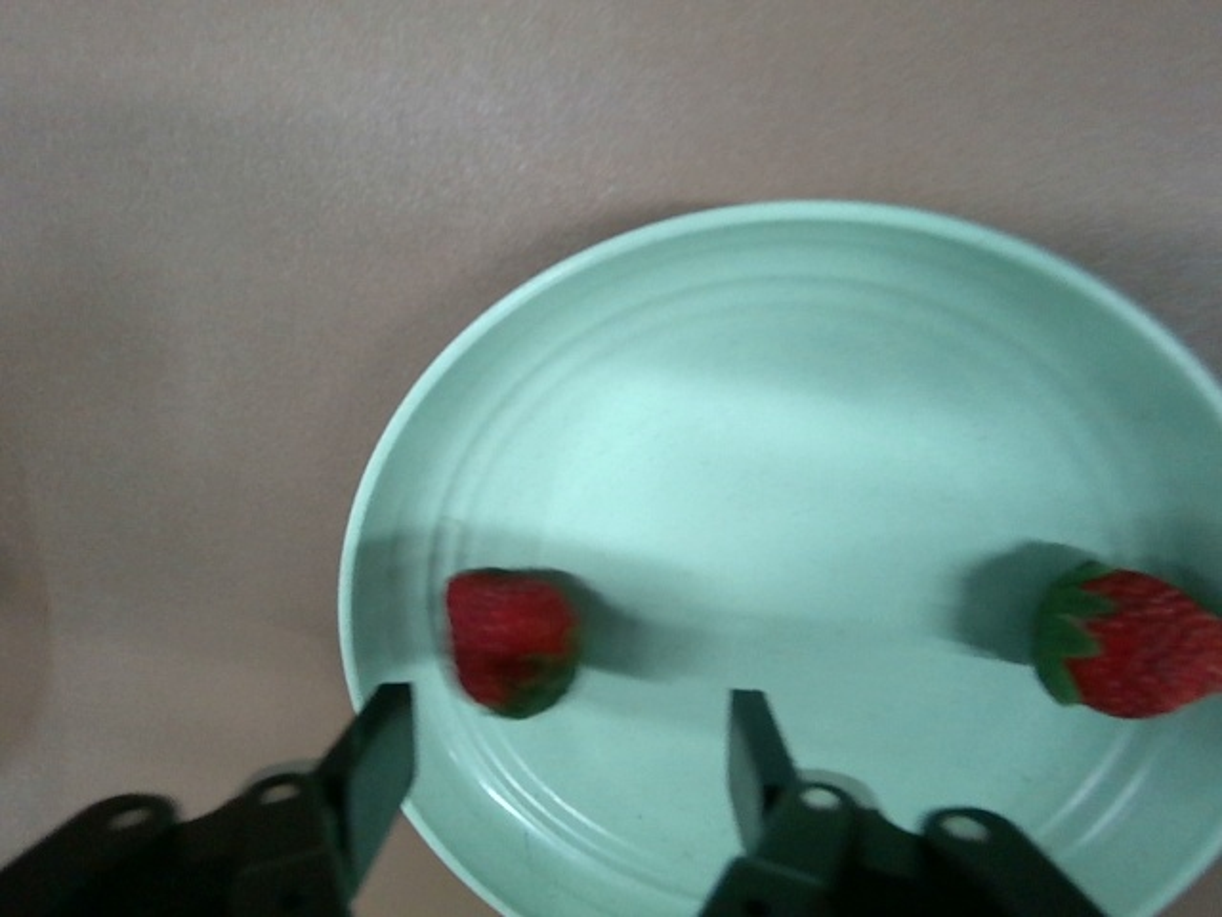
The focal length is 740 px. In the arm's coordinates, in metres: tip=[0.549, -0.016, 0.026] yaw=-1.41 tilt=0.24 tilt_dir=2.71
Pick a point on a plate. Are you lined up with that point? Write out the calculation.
Plate: at (802, 383)
Where the gripper would land: (591, 677)
Offset right in the picture ≈ 0.049 m
Offset up in the picture ≈ 0.077 m
Picture right, in the arm's axes = (cos(yaw), sin(yaw)) = (cos(-1.41), sin(-1.41)) = (0.160, -0.987)
Picture up, in the arm's axes = (-sin(yaw), cos(yaw)) = (0.987, 0.160)
Move = offset right × picture right + offset up × picture up = 0.049 × (0.160, -0.987) + 0.077 × (0.987, 0.160) = (0.084, -0.036) m
Goal = tip + move = (0.549, -0.016) + (0.084, -0.036) = (0.633, -0.052) m
Distance to move = √(0.084² + (-0.036)²) = 0.091 m
Lined up (within 0.02 m)? 0.091 ≥ 0.02, so no
